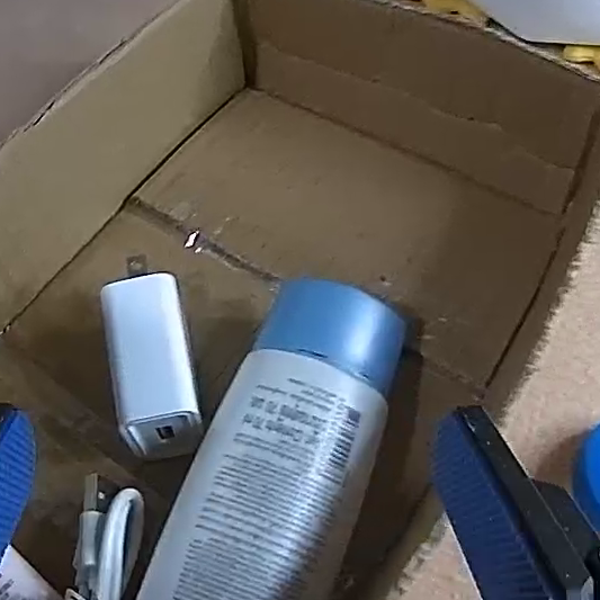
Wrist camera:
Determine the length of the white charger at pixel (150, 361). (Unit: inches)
About 2.2 inches
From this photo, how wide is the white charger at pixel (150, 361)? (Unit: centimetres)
About 2.3 centimetres
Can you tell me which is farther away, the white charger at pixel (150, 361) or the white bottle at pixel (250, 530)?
The white charger
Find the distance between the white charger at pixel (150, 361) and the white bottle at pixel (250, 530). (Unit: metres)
About 0.056 metres
